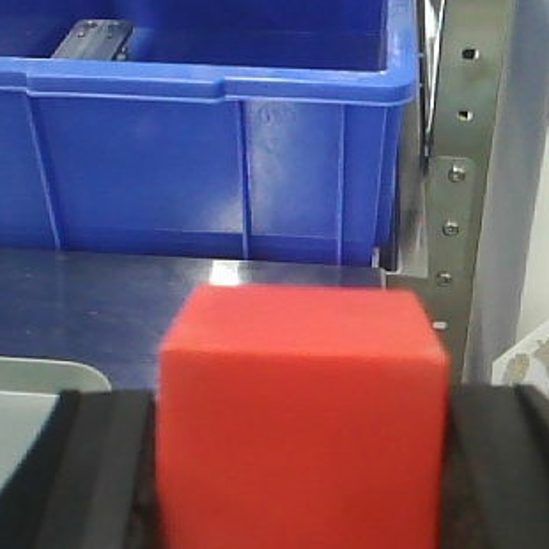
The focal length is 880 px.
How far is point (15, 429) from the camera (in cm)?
43.3
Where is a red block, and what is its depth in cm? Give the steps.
Pixel: (301, 394)
Edges: (156, 443), (439, 457)
Size in the image = √((439 − 156)² + (457 − 443)²) = 283 px
Physical size ≈ 3.2 cm
Distance from the camera = focal length × physical size / size in the image = 880 × 3.2 / 283 = 10.0 cm
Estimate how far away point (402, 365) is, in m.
0.095
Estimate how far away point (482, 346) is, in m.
0.943
